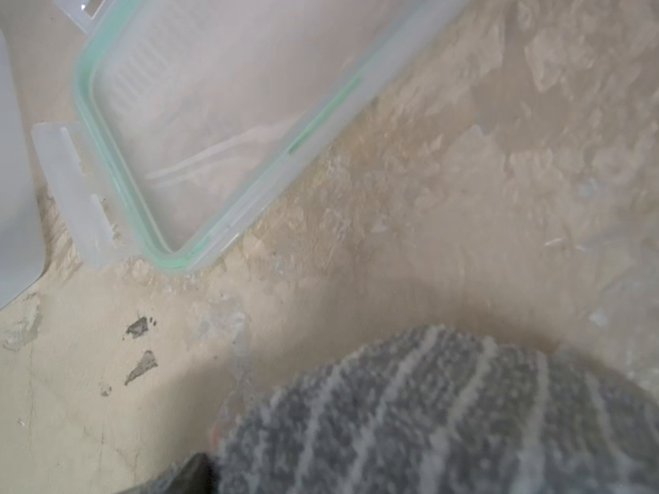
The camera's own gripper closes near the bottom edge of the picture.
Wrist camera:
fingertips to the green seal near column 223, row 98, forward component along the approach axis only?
That'd be 0.12 m.
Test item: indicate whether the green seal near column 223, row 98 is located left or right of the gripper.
Should be left.
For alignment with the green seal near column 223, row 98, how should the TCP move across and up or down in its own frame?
It's 0.04 m to the left and 0.08 m up in the gripper's frame.
